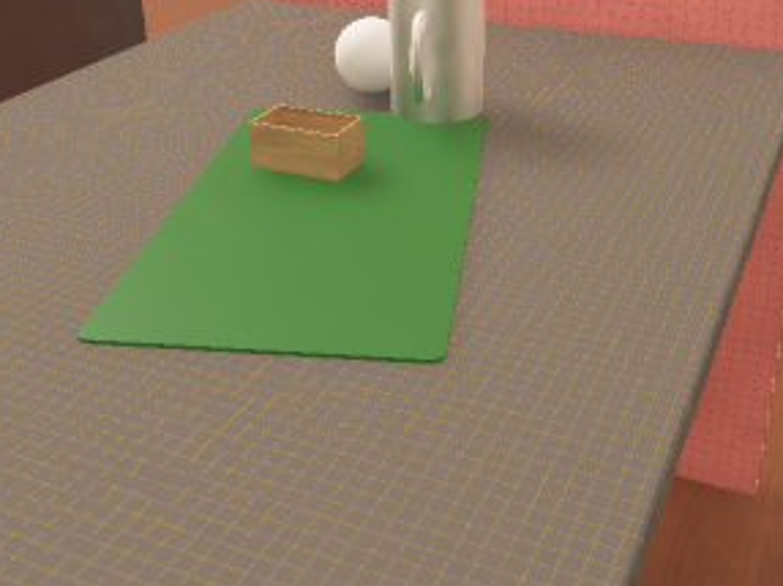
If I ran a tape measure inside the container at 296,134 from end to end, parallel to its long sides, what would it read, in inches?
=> 2.8
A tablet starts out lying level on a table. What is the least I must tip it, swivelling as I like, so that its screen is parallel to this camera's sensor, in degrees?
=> 60
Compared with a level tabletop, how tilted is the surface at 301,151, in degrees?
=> 90
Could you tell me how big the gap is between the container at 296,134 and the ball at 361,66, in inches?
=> 4.9
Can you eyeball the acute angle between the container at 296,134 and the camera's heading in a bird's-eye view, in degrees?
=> 63
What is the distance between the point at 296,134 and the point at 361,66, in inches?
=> 6.8
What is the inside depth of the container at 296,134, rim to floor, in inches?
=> 1.3
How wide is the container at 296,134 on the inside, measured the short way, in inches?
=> 1.6
